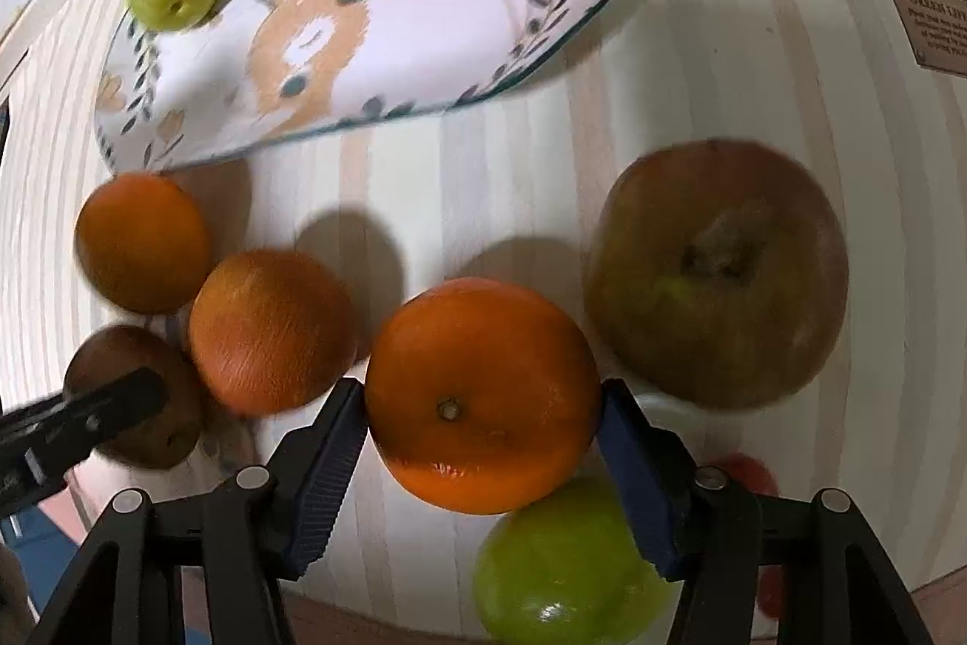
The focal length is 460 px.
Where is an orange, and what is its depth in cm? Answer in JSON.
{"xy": [484, 386], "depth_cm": 9.7}
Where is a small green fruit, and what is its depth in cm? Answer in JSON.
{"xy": [562, 580], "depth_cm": 9.3}
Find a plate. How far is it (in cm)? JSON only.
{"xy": [319, 35], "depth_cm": 15.7}
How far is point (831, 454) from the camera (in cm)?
11.0
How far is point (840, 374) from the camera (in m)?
0.112
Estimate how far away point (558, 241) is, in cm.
13.8
